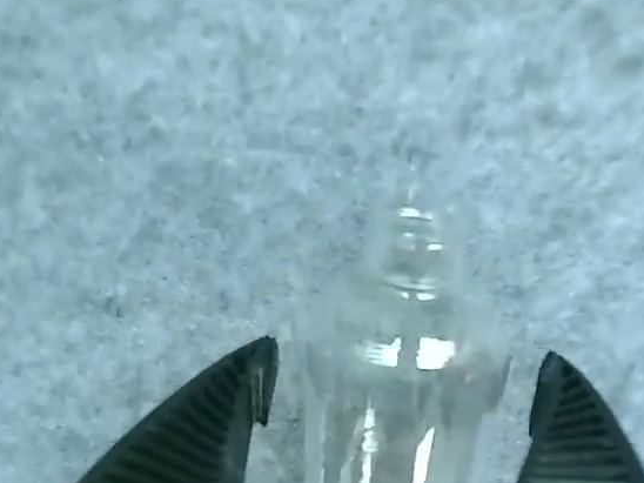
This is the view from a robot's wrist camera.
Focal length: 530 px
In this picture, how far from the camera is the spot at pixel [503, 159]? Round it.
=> About 4 inches
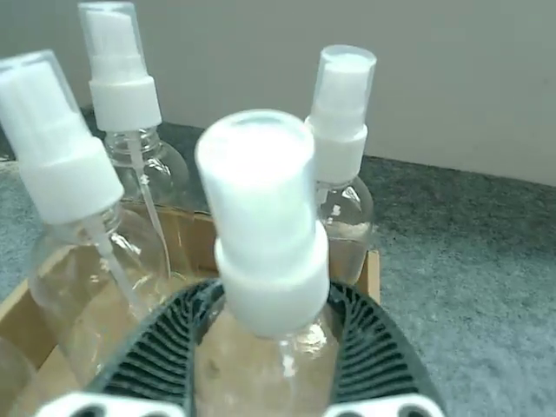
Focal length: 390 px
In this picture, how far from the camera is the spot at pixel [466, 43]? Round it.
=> About 11 inches
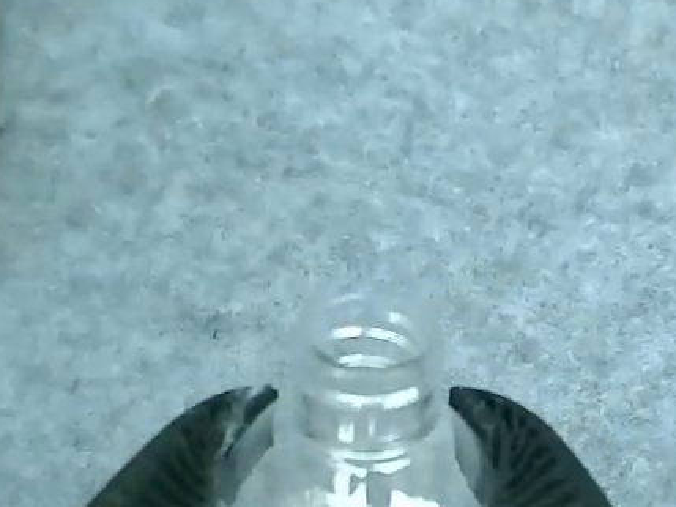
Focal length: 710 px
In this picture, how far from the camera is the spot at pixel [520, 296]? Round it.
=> About 7 inches
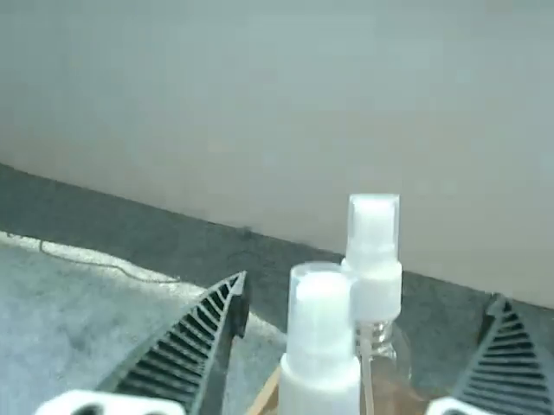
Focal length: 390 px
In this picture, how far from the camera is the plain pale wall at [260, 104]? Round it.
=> About 13 inches
